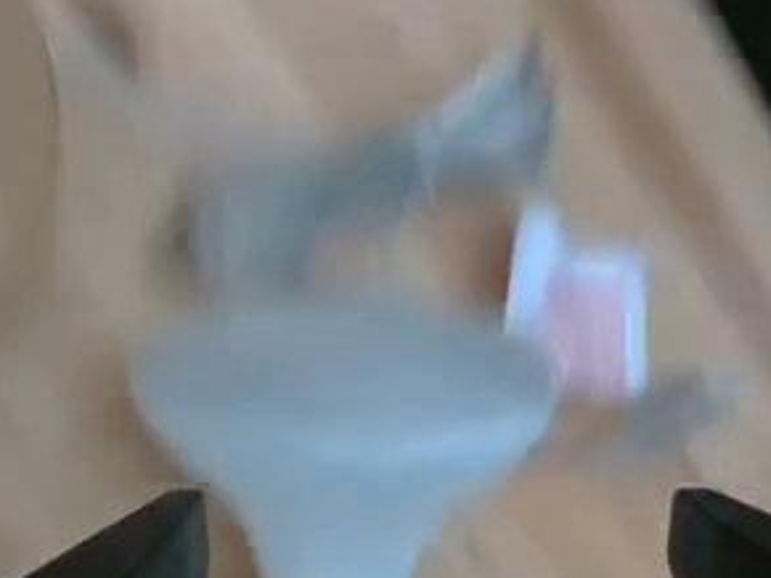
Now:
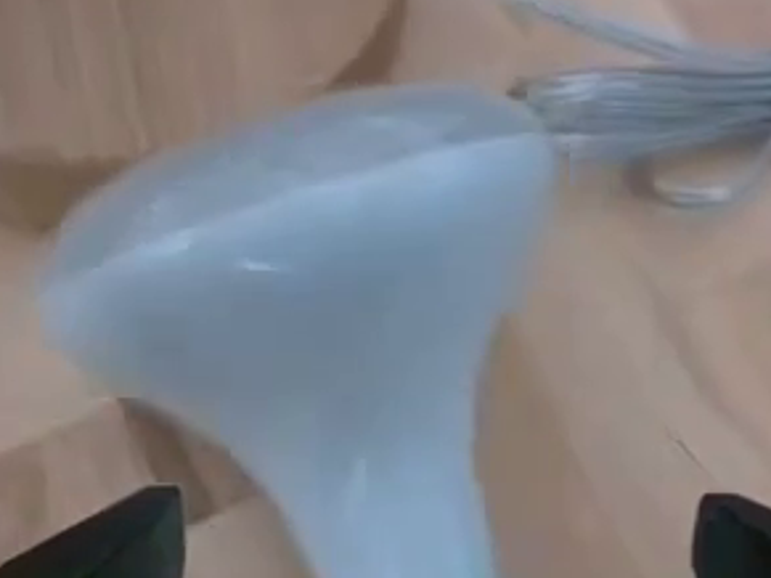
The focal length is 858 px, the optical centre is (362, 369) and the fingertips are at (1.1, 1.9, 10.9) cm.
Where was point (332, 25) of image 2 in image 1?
[8, 194]
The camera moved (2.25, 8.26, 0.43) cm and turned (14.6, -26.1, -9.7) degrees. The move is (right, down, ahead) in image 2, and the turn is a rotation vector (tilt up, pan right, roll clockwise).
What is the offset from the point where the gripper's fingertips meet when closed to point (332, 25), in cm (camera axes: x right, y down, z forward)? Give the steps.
Match in image 1: (8, 194)
Lens distortion: small
With the camera's turn undone = (8, 194) rotated by (-14.6, 26.1, 9.7) degrees = (433, 402)
Disparity in y = 402 - 25 = 377 px
Pixels from centre = 402 - 369 = 33 px
Depth = (focal length * move down - pixels from centre * move ahead) / disparity = (858 * 8.26 - 33 * 0.43) / 377 = (7087.08 - 14.19) / 377 = 7072.89 / 377 = 18.8 cm
Right of the camera = (x - centre x) * depth / focal length = (332 - 362) * 18.8 / 858 = -0.7 cm
Down from the camera = (y - centre y) * depth / focal length = (25 - 369) * 18.8 / 858 = -7.5 cm
Offset = (right, down, depth) - fingertips = (-0.7, -7.5, 18.8) - (1.1, 1.9, 10.9) = (-1.8, -9.4, 7.9) cm
Would the fingertips close on that exact spot? no
